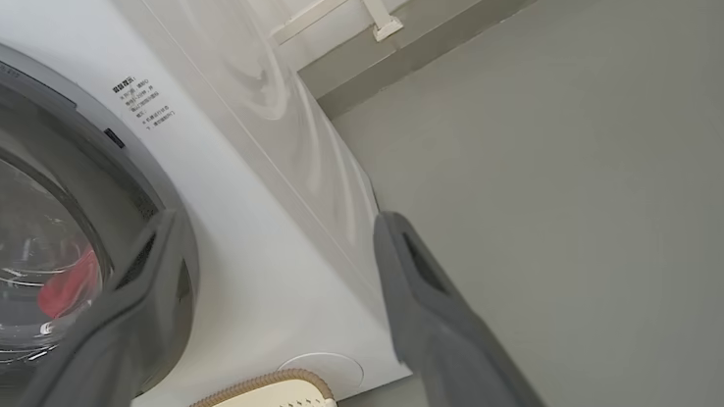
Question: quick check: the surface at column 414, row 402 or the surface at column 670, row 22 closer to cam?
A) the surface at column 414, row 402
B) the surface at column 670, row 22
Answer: A

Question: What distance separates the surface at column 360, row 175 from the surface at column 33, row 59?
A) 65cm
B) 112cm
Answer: A

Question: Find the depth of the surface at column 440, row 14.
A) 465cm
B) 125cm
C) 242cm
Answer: B

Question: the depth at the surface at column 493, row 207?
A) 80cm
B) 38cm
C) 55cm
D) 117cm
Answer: A

